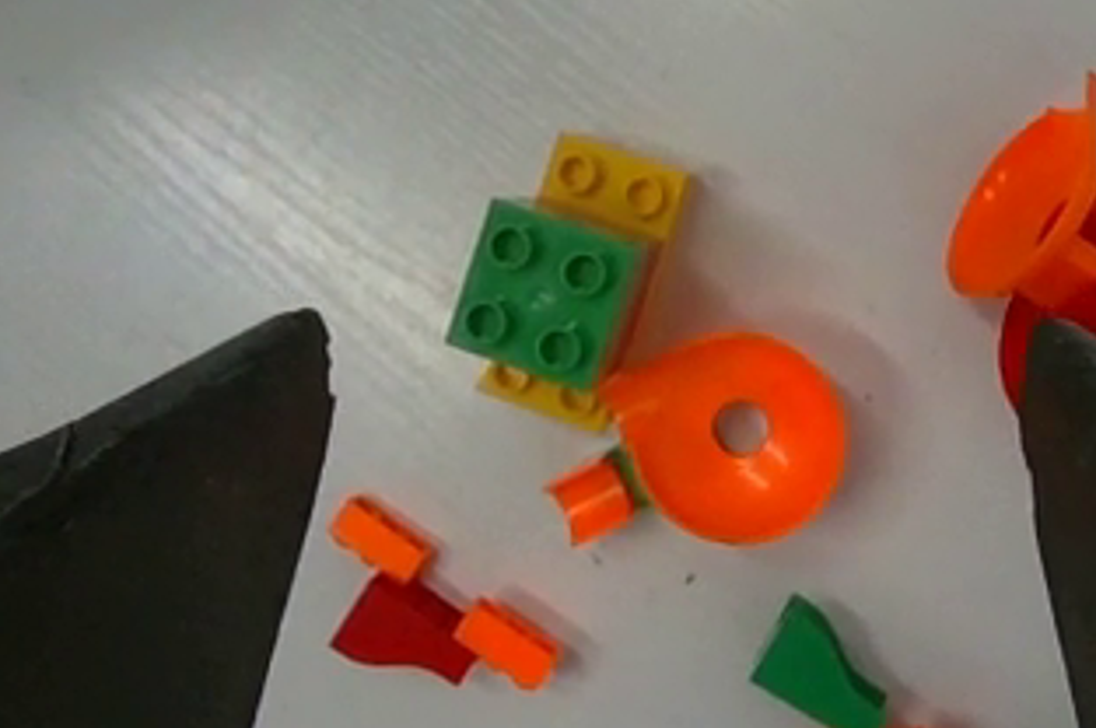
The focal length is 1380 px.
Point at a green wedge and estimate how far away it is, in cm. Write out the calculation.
Pixel: (814, 670)
Endpoints: (773, 637), (883, 704)
Size in the image = sqrt((883 - 773)**2 + (704 - 637)**2) = 129 px
Actual size ~ 3.1 cm
Distance from the camera = focal length * actual size / size in the image = 1380 * 3.1 / 129 = 33.2 cm
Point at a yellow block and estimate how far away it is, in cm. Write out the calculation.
Pixel: (614, 190)
Endpoints: (544, 165), (681, 210)
Size in the image = sqrt((681 - 544)**2 + (210 - 165)**2) = 144 px
Actual size ~ 3.3 cm
Distance from the camera = focal length * actual size / size in the image = 1380 * 3.3 / 144 = 31.6 cm
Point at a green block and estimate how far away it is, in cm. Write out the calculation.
Pixel: (544, 295)
Endpoints: (465, 269), (628, 323)
Size in the image = sqrt((628 - 465)**2 + (323 - 269)**2) = 172 px
Actual size ~ 3.5 cm
Distance from the camera = focal length * actual size / size in the image = 1380 * 3.5 / 172 = 28.1 cm
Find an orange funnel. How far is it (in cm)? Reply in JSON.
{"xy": [1024, 204], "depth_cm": 31.1}
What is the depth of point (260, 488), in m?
0.129
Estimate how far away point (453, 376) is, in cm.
33.9
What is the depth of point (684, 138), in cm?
33.2
